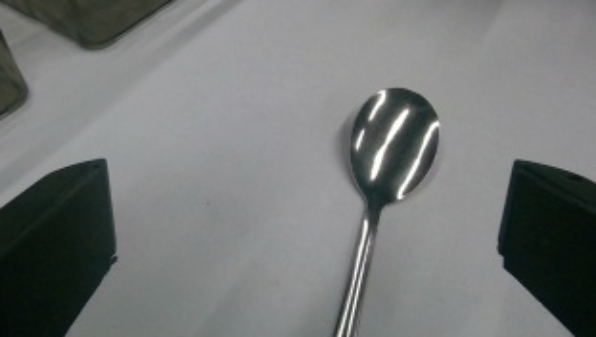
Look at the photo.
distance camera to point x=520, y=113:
8 inches
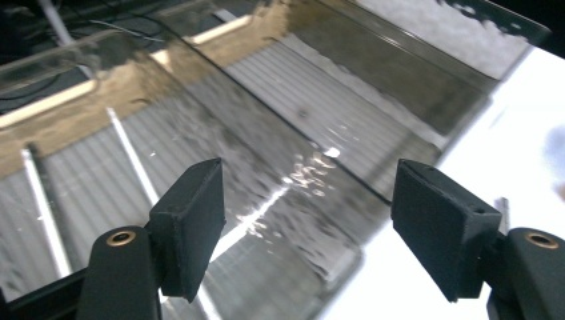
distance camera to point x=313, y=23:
13 inches
